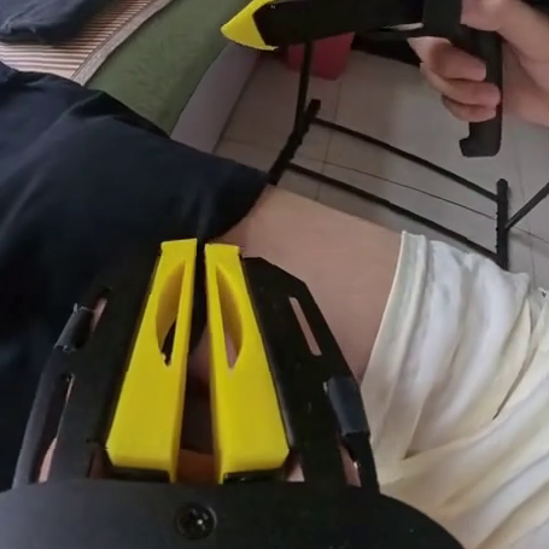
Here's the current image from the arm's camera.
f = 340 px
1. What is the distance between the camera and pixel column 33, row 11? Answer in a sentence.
The estimated depth of pixel column 33, row 11 from the camera is 406 millimeters.
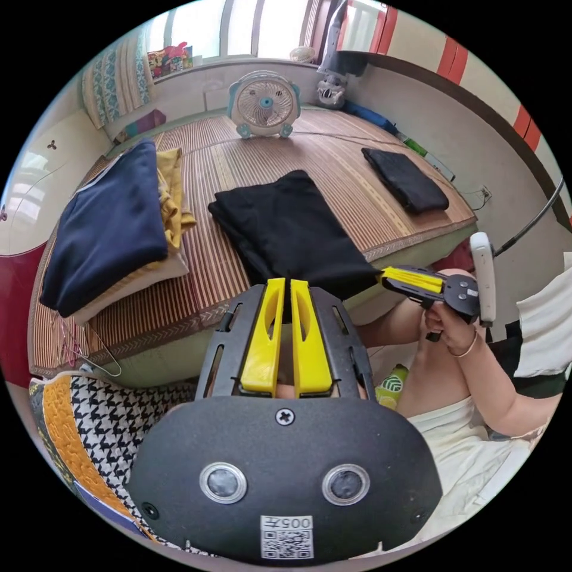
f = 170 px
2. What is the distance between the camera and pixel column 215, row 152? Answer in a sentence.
The estimated depth of pixel column 215, row 152 from the camera is 538 millimeters.
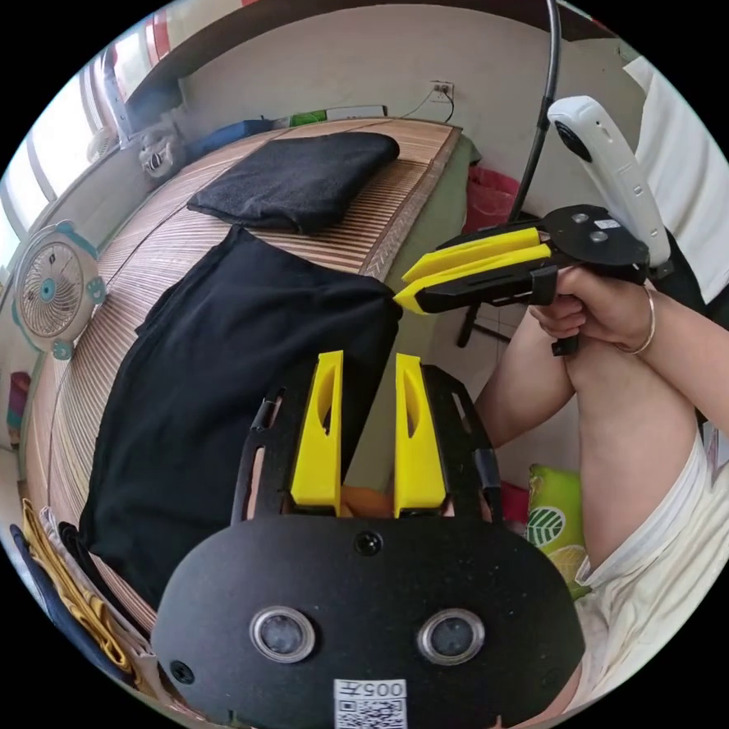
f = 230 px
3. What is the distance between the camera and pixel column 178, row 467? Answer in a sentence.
The estimated depth of pixel column 178, row 467 from the camera is 201 millimeters.
